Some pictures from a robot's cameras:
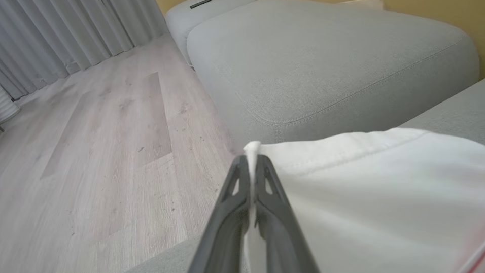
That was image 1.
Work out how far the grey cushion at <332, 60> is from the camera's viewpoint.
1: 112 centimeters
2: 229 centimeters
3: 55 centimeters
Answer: 3
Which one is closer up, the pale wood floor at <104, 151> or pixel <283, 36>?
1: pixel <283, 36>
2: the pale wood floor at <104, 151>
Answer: 1
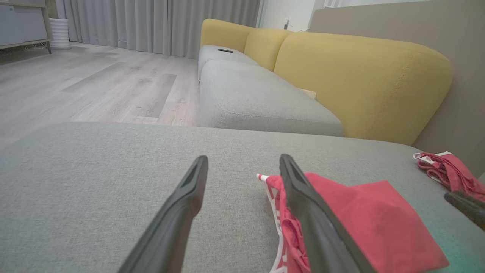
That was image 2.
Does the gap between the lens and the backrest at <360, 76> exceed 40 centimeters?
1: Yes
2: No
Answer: 1
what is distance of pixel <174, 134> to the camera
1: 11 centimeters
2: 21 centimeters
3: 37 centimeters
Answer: 3
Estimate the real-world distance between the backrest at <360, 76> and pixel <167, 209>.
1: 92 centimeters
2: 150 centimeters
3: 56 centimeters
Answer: 1
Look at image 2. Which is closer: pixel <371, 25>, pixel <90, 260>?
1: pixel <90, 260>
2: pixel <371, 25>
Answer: 1
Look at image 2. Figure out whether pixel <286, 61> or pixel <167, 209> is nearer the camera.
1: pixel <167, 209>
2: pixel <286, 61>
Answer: 1
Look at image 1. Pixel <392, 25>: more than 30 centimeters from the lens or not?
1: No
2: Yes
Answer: 2
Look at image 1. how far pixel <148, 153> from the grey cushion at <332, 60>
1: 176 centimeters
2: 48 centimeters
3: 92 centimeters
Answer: 3
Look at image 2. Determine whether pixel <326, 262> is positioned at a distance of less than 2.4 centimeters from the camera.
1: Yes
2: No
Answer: 2
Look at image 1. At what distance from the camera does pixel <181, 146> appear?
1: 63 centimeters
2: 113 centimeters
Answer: 2
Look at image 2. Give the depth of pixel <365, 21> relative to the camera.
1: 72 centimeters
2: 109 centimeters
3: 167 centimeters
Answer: 2
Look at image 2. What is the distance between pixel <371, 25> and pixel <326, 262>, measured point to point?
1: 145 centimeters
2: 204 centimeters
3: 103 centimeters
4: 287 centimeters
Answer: 1
